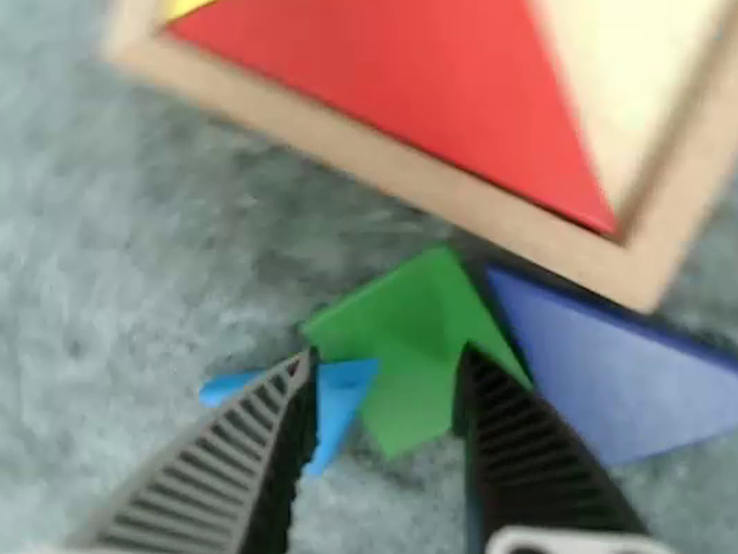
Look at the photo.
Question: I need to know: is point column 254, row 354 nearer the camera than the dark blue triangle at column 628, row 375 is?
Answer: No.

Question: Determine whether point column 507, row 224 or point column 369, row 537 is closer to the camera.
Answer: Out of point column 507, row 224 and point column 369, row 537, closest to the camera is point column 507, row 224.

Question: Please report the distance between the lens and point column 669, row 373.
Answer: Point column 669, row 373 is at a depth of 12.0 cm.

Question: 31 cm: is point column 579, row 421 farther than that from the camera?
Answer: No.

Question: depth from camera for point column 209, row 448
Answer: Measured from the camera, point column 209, row 448 is 9.3 cm away.

